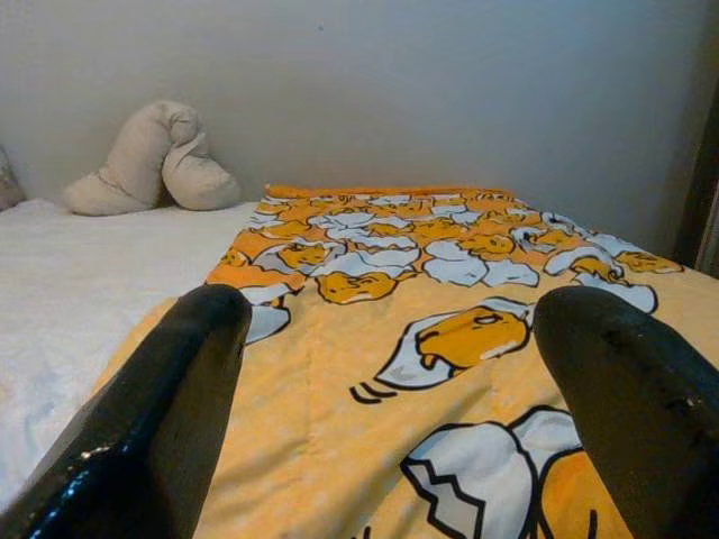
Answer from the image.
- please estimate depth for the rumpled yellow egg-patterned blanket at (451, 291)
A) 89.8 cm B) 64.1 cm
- B
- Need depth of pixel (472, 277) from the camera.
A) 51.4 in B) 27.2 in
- B
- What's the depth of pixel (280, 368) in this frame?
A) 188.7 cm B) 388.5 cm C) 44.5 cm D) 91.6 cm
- C
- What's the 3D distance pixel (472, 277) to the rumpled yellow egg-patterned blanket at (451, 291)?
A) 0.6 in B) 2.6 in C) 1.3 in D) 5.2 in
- B
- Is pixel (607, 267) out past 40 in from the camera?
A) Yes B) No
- B
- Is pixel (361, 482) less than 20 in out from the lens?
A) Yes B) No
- A
